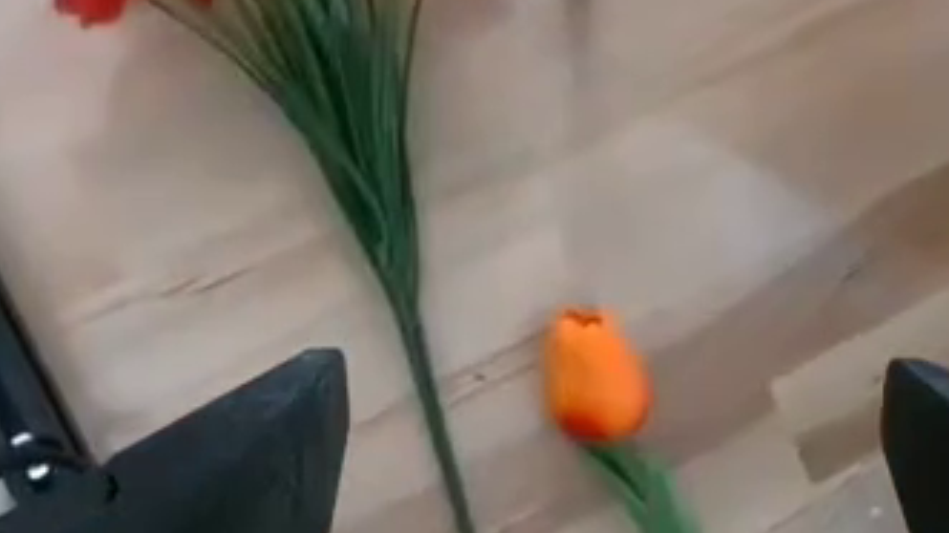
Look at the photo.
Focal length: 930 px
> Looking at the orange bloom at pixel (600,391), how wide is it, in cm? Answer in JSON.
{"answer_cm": 3.3}
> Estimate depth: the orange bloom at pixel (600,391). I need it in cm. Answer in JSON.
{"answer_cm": 30.2}
